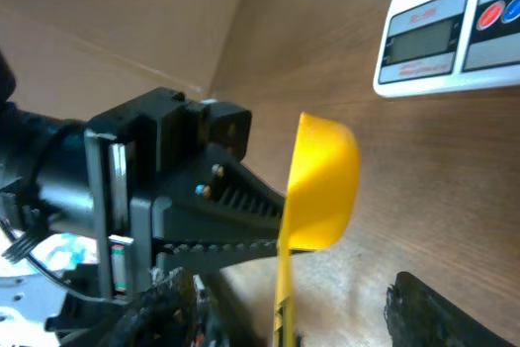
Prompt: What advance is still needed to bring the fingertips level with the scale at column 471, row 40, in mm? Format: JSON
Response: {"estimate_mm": 132}

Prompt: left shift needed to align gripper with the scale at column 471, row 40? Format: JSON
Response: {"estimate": false}

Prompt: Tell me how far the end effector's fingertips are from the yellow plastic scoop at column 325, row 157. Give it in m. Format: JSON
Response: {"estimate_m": 0.056}

